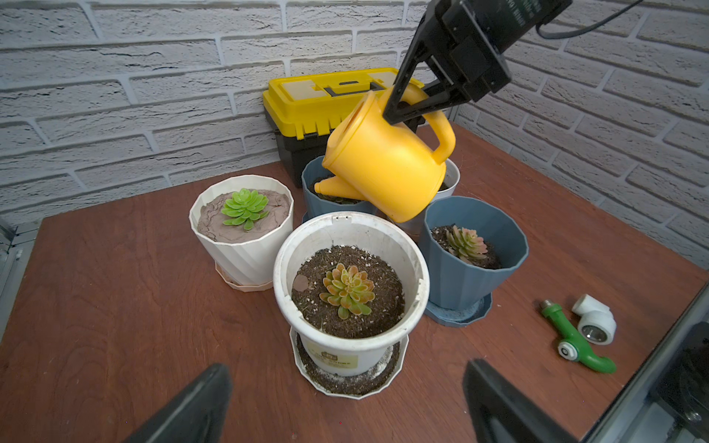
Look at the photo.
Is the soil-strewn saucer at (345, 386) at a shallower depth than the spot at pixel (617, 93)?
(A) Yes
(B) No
(A)
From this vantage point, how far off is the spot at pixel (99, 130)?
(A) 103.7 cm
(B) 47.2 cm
(B)
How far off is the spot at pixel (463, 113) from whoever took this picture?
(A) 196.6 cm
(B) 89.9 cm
(B)
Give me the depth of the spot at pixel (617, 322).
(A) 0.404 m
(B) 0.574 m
(A)
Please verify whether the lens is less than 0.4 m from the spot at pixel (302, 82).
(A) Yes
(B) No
(B)
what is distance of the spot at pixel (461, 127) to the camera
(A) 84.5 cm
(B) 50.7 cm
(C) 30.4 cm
(A)
